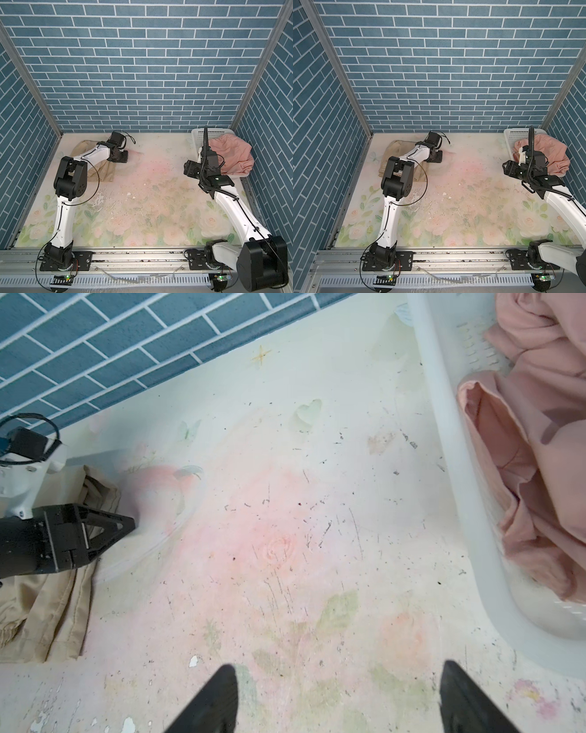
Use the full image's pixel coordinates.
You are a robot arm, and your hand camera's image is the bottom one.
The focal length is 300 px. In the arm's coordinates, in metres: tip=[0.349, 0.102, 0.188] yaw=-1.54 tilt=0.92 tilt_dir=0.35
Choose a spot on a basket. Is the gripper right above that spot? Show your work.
Basket: pixel (430, 367)
Going straight down, the gripper lands at: (409, 649)
Error right in the picture ≈ 0.046 m
Error up in the picture ≈ 0.160 m
Picture right, in the arm's axes = (cos(yaw), sin(yaw)) = (cos(-1.54), sin(-1.54)) = (0.031, -1.000)
Picture up, in the arm's axes = (-sin(yaw), cos(yaw)) = (1.000, 0.031)
Move = error right · picture right + error up · picture up = 0.046 · (0.031, -1.000) + 0.160 · (1.000, 0.031) = (0.161, -0.041) m
New position = tip + move = (0.349, 0.102) + (0.161, -0.041) = (0.510, 0.061) m
Length of the move = √(0.161² + (-0.041)²) = 0.166 m
Lined up (within 0.02 m)? 0.166 ≥ 0.02, so no
